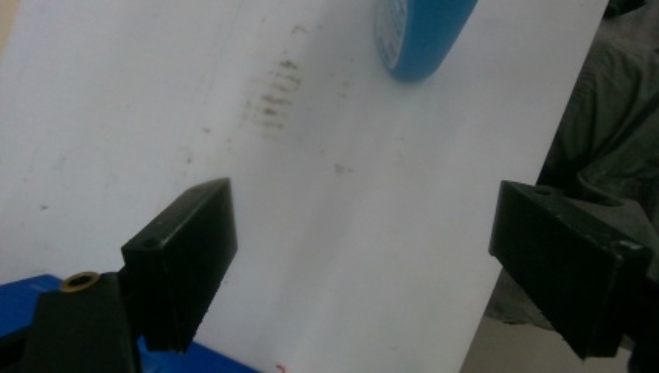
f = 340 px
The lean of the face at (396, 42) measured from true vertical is 1 deg.
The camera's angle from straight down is 4 deg.
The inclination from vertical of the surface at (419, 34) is 4 deg.
